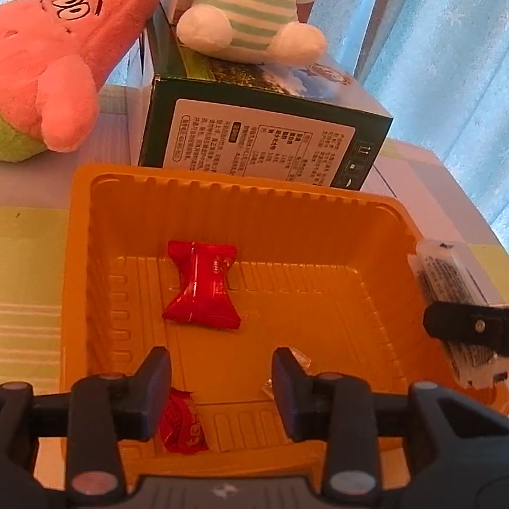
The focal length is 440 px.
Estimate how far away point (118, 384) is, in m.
0.10
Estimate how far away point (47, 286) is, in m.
0.29
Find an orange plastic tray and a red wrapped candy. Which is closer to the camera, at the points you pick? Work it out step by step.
Orange plastic tray: at (389, 237), depth ≈ 35.5 cm
Red wrapped candy: at (202, 285), depth ≈ 28.6 cm
Comparison: 28.6 < 35.5
Closer: red wrapped candy
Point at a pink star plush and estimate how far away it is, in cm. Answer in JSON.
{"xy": [47, 72], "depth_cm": 31.5}
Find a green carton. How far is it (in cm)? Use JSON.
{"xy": [265, 137], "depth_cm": 33.4}
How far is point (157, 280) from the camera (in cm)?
31.4
